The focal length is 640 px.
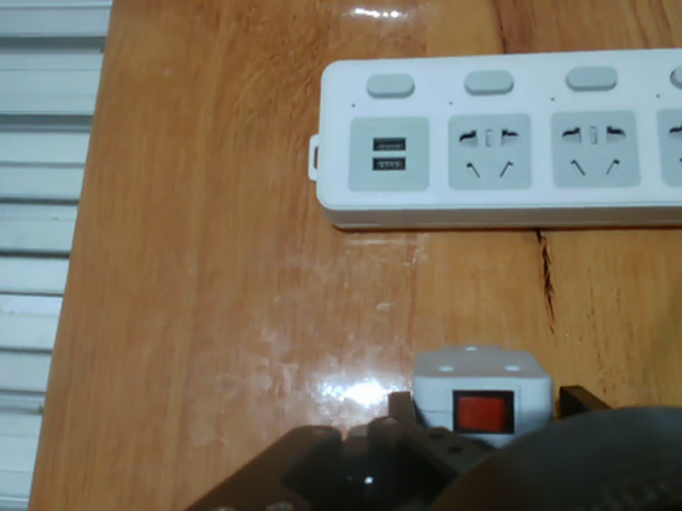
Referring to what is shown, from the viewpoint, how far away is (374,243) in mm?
292

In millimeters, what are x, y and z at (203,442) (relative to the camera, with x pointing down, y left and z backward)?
(80, 59, -280)

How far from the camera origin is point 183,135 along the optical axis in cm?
32.1

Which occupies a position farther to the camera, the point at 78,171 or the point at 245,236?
the point at 78,171

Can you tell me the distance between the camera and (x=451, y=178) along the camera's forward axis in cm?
26.3

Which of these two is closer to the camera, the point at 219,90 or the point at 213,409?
the point at 213,409

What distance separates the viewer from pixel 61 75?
1.122 ft

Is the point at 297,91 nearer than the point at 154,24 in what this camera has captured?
Yes

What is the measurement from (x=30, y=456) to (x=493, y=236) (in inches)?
8.93

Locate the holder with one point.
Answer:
(479,383)

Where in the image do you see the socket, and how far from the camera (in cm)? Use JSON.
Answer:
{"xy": [567, 135], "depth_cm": 26.1}

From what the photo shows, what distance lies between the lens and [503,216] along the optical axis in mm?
266

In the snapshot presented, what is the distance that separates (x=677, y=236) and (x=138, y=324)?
24.2 centimetres

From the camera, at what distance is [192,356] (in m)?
0.29

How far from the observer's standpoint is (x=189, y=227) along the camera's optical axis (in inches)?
12.12

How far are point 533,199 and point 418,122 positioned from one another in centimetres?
5.8

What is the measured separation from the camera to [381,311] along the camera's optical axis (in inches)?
11.15

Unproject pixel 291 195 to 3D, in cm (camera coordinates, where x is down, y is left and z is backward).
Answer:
(-2.8, 2.3, -30.4)

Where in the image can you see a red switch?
[483, 412]

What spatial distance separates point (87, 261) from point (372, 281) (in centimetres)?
13.6
